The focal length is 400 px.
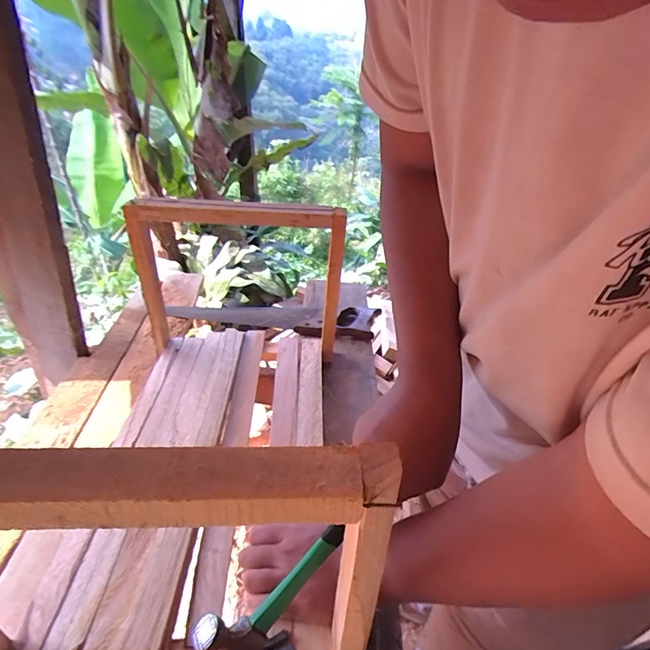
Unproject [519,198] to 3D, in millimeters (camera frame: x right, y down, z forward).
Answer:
(110, -72, 226)

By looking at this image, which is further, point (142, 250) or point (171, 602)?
point (142, 250)

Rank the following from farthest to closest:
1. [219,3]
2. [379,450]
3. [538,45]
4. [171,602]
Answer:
[219,3] → [171,602] → [379,450] → [538,45]

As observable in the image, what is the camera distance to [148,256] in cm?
64.3

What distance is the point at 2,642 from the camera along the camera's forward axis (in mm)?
348

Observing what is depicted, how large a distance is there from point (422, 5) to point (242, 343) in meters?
0.589

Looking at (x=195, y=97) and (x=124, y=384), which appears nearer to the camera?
(x=124, y=384)

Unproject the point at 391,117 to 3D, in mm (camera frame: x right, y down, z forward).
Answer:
(62, -195, 373)

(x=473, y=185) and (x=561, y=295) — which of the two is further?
(x=473, y=185)

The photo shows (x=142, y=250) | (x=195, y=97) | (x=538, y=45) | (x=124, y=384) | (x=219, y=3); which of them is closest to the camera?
(x=538, y=45)

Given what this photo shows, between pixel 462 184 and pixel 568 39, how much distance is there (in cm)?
12.6

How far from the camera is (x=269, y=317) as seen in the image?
85.7 centimetres

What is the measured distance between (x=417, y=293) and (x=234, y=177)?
1676 mm

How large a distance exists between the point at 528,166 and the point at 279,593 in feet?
1.227

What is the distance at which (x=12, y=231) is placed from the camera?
24.59 inches

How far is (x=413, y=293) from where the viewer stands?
0.412 m

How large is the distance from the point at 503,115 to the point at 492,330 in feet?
0.439

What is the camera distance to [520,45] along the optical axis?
198 mm

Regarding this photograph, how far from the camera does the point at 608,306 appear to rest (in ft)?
0.615

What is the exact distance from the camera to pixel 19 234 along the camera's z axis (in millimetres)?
635

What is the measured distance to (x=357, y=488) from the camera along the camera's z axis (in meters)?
0.213

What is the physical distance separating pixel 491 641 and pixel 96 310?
217.1 centimetres

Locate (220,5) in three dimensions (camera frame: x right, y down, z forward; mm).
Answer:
(-355, -1091, 1359)
